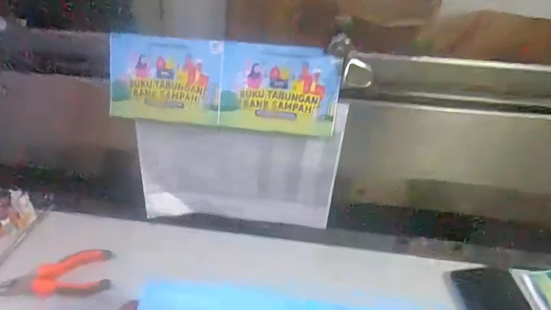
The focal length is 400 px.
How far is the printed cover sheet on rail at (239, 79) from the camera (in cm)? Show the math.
Edges: (109, 74), (339, 93)
True size ≈ 30.5 cm
Size in pixels = √((339 - 109)² + (93 - 74)²) = 231 px
Depth = focal length × true size / size in pixels = 400 × 30.5 / 231 = 52.8 cm
